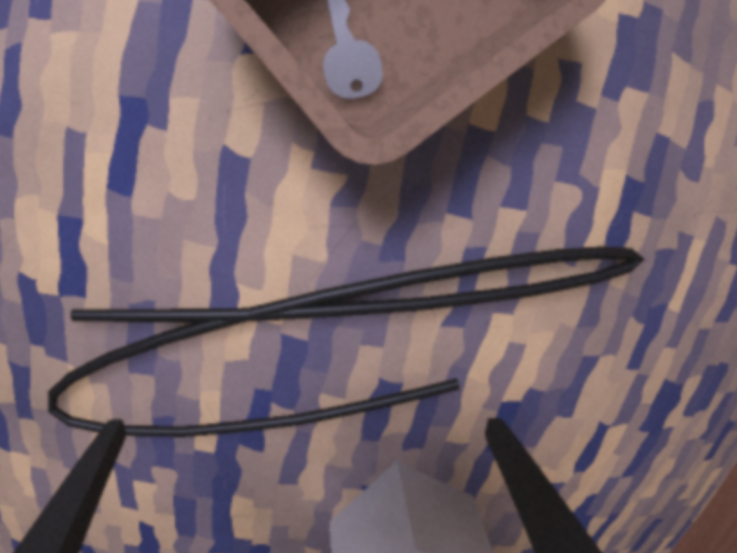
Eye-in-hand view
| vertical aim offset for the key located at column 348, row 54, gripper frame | up: 8.9 cm |
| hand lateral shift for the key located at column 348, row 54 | right: 1.4 cm |
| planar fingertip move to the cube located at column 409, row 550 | right: 3.8 cm and down: 8.2 cm |
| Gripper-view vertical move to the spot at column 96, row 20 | up |
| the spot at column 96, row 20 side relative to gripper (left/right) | left |
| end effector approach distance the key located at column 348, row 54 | 6.4 cm |
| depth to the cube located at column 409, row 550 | 16.7 cm |
